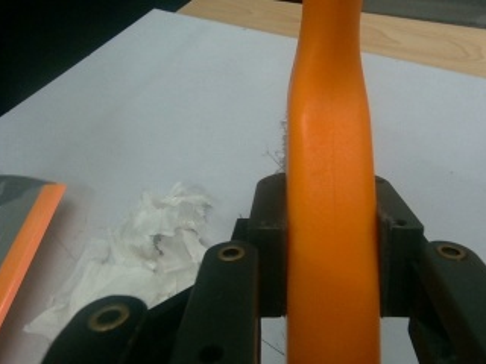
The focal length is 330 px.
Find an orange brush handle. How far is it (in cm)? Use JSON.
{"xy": [333, 273], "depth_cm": 7.8}
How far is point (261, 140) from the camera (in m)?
0.28
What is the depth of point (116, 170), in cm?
29.5
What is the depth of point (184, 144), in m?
0.29
